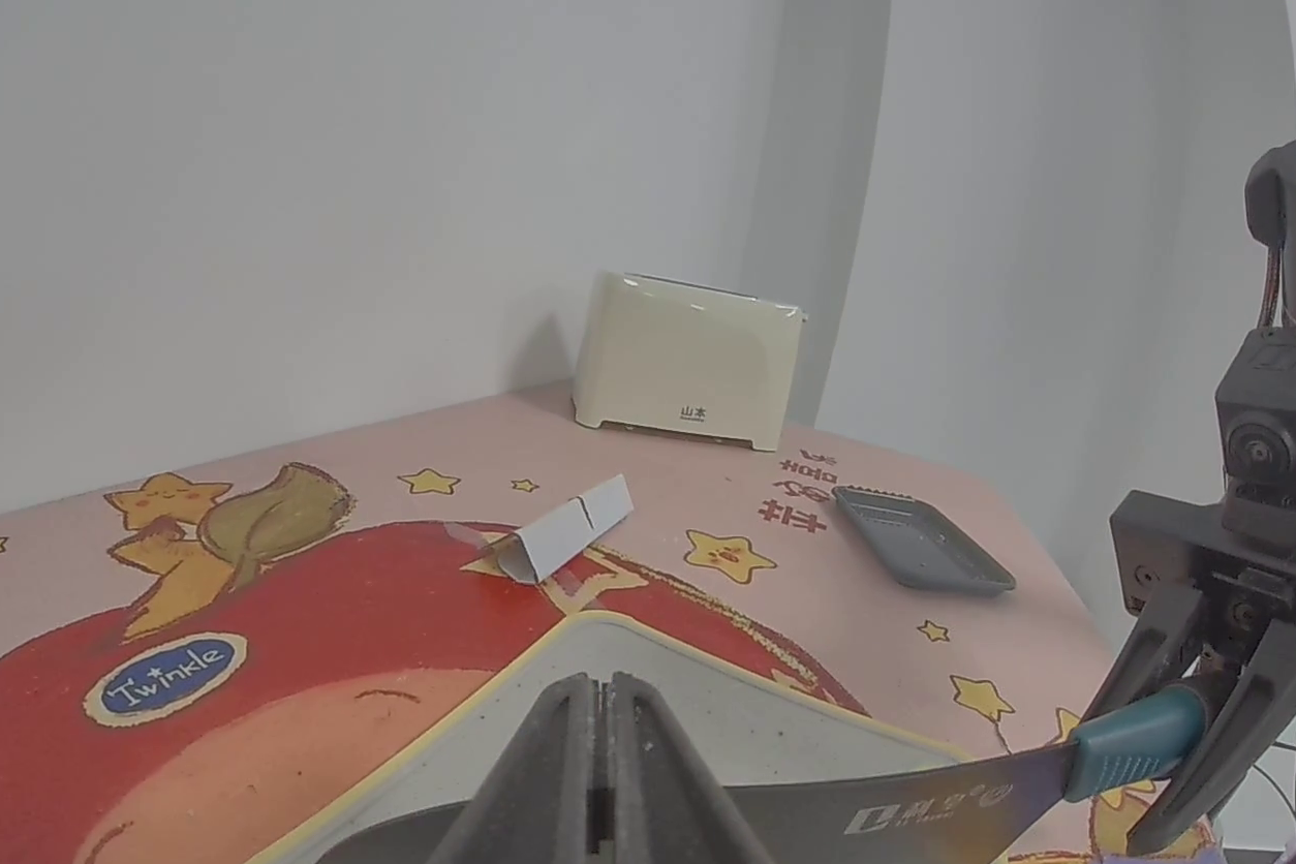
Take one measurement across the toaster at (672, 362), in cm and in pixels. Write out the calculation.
Actual size: about 23.1 cm
Endpoints: (582, 344), (791, 386)
Apparent size = sqrt((791 - 582)^2 + (386 - 344)^2) = 213 px
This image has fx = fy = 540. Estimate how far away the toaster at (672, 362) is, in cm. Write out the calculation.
Distance from the camera = focal length * actual size / apparent size = 540 * 23.1 / 213 = 58.6 cm
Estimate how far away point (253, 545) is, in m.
0.25
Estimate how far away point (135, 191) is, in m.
0.24
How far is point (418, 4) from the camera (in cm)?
36.4
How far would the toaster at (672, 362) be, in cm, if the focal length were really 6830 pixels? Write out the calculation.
Distance from the camera = focal length * actual size / apparent size = 6830 * 23.1 / 213 = 740.7 cm
